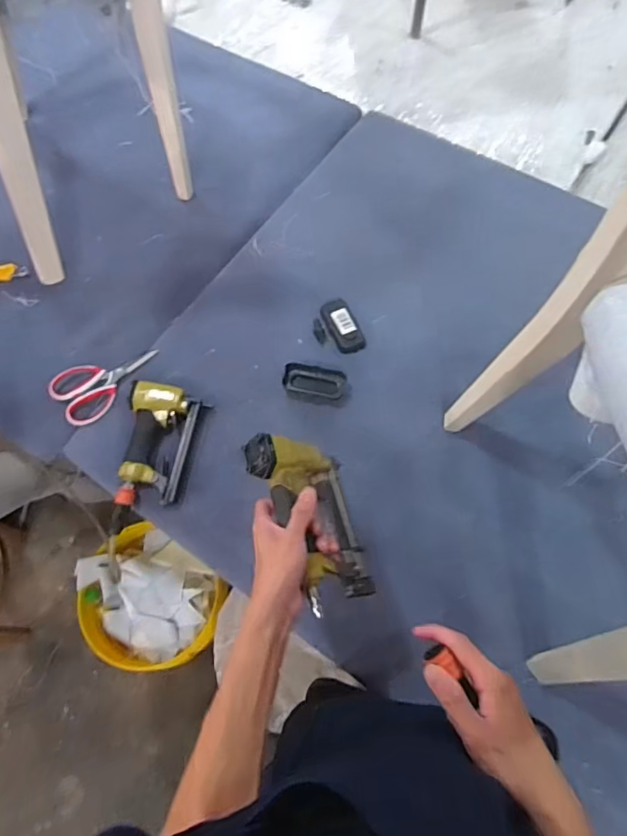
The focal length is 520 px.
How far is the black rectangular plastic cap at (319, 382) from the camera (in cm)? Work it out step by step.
Endpoints: (282, 376), (348, 388)
True span ~ 11.8 cm
Apparent span = sqrt((348 - 282)**2 + (388 - 376)**2) = 67 px
Distance from the camera = focal length * true span / apparent span = 520 * 11.8 / 67 = 91.6 cm
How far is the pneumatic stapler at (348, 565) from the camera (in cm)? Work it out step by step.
Endpoints: (276, 435), (352, 597)
True span ~ 21.2 cm
Apparent span = sqrt((352 - 276)**2 + (597 - 435)**2) = 179 px
Distance from the camera = focal length * true span / apparent span = 520 * 21.2 / 179 = 61.6 cm
